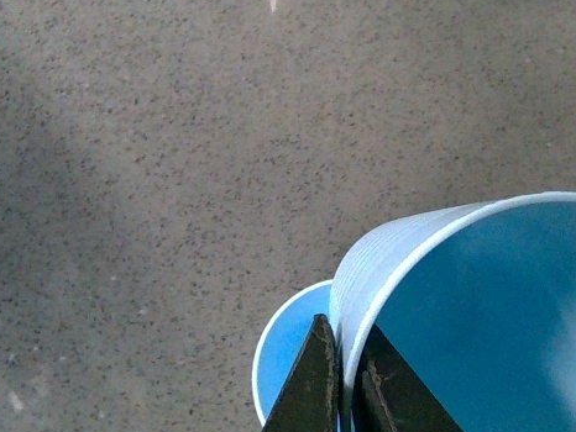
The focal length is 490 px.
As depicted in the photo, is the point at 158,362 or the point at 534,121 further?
the point at 534,121

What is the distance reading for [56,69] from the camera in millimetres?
317

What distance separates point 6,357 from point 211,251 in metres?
0.124

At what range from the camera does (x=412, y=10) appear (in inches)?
13.08

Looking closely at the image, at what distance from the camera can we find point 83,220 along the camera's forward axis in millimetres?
290

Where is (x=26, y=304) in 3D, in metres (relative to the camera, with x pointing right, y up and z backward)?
(-0.146, -0.049, -0.276)

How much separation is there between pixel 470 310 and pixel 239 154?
0.179 metres

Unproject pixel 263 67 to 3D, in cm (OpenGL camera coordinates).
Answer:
(-1.5, 9.6, -31.9)

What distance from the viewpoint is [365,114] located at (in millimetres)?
310

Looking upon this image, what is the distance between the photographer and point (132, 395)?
0.861 feet

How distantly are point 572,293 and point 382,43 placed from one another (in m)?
0.238

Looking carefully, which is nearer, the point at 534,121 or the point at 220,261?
the point at 220,261

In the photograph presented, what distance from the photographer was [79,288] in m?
0.279

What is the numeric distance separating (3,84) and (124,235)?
5.13 inches

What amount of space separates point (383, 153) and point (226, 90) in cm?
10.7

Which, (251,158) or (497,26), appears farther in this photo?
(497,26)

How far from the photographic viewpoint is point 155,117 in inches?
12.14

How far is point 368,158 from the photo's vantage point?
0.987 feet

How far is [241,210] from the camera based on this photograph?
291 mm

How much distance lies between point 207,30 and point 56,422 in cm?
25.1

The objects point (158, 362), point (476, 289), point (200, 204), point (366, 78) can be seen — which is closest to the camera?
point (476, 289)

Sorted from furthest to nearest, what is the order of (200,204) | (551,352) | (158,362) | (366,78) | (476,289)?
(366,78), (200,204), (158,362), (476,289), (551,352)

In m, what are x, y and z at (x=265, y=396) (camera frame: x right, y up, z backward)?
(-0.009, -0.072, -0.194)
